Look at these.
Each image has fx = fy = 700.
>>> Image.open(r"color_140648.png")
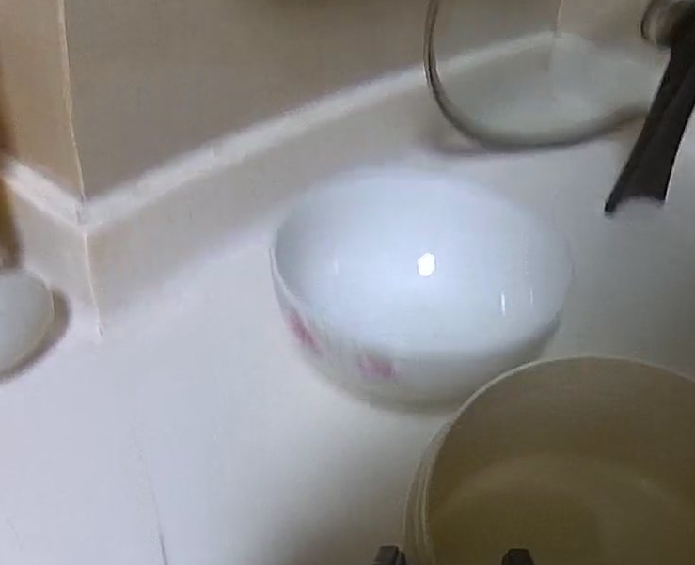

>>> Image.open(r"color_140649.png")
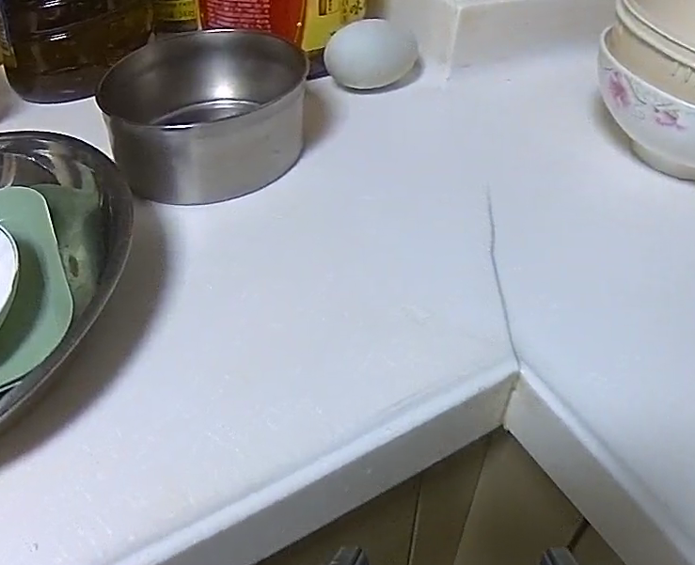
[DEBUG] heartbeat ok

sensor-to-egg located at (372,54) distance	0.42m
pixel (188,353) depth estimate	0.28m
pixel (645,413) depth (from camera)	0.26m
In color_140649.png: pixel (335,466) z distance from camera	0.24m
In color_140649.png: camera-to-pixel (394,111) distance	0.42m
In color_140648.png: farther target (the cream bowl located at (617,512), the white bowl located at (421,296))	the white bowl
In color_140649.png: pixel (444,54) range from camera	0.44m
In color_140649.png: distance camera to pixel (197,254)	0.32m
